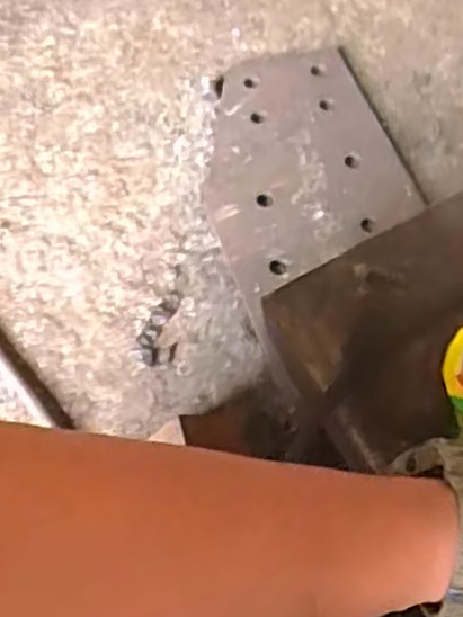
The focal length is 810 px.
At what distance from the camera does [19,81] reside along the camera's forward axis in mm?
907

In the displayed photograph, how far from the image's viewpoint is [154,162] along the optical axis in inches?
33.40

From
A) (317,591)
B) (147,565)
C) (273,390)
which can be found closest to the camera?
(147,565)

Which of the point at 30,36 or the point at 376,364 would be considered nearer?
the point at 376,364

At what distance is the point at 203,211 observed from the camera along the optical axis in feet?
2.663

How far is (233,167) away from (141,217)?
10.8cm

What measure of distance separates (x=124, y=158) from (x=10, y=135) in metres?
0.128

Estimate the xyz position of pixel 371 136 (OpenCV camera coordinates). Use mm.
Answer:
(146, -179, 823)

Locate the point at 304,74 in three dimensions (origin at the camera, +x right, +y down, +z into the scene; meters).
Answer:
(0.081, -0.257, 0.869)

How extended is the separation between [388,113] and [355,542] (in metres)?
0.623

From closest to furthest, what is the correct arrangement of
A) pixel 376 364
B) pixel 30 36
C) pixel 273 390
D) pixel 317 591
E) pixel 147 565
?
pixel 147 565 < pixel 317 591 < pixel 376 364 < pixel 273 390 < pixel 30 36

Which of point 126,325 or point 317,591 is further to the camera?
point 126,325

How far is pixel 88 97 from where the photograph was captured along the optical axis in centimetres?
88.9

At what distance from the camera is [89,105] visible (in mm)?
888

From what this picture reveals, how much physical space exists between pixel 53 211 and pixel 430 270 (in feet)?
1.419

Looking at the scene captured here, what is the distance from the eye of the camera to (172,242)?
805 mm

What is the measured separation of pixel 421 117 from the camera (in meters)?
0.841

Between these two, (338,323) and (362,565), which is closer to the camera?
(362,565)

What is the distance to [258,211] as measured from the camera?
2.631 feet

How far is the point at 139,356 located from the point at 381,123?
1.167 feet

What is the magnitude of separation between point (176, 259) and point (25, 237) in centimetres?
15.5

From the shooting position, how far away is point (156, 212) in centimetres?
81.9

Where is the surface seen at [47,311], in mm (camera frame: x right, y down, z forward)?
(-173, 1, 783)
